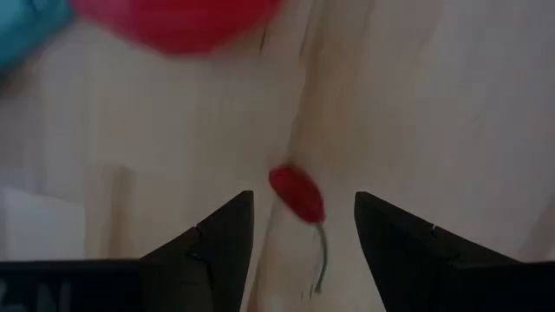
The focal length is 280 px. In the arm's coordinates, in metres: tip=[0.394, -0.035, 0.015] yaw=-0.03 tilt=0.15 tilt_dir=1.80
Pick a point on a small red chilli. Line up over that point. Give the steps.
Small red chilli: pixel (298, 192)
Going straight down, the gripper lands at: (303, 191)
Offset right in the picture ≈ -0.002 m
Offset up in the picture ≈ 0.000 m
Picture right, in the arm's axes = (cos(yaw), sin(yaw)) = (cos(-0.03), sin(-0.03)) = (1.000, -0.030)
Picture up, in the arm's axes = (-sin(yaw), cos(yaw)) = (0.030, 1.000)
Move = offset right × picture right + offset up × picture up = -0.002 × (1.000, -0.030) + 0.000 × (0.030, 1.000) = (-0.002, 0.000) m
Goal = tip + move = (0.394, -0.035) + (-0.002, 0.000) = (0.392, -0.035) m
Length of the move = √((-0.002)² + 0.000²) = 0.002 m
Lined up already (within 0.02 m)? 0.002 < 0.02, so yes
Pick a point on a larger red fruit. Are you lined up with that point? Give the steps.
Larger red fruit: pixel (174, 21)
Going straight down, the gripper lands at: (303, 191)
Offset right in the picture ≈ -0.040 m
Offset up in the picture ≈ 0.064 m
Picture right, in the arm's axes = (cos(yaw), sin(yaw)) = (cos(-0.03), sin(-0.03)) = (1.000, -0.030)
Picture up, in the arm's axes = (-sin(yaw), cos(yaw)) = (0.030, 1.000)
Move = offset right × picture right + offset up × picture up = -0.040 × (1.000, -0.030) + 0.064 × (0.030, 1.000) = (-0.038, 0.065) m
Goal = tip + move = (0.394, -0.035) + (-0.038, 0.065) = (0.356, 0.030) m
Length of the move = √((-0.038)² + 0.065²) = 0.075 m
Lined up (within 0.02 m)? 0.075 ≥ 0.02, so no
